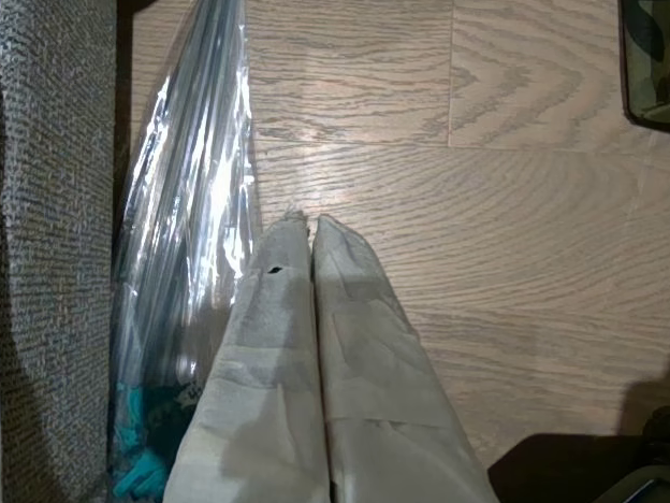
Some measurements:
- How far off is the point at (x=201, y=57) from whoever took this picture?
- 54.2 centimetres
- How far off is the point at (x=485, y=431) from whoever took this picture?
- 59.3 centimetres
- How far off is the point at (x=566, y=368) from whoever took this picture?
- 60.0 centimetres
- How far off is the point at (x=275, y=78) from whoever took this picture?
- 57.1 centimetres
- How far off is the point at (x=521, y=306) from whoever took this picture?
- 59.6 centimetres
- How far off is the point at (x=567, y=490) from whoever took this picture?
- 60.2 centimetres
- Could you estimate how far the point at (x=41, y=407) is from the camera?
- 28.8 centimetres
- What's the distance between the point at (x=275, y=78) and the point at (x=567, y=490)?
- 41.4 centimetres
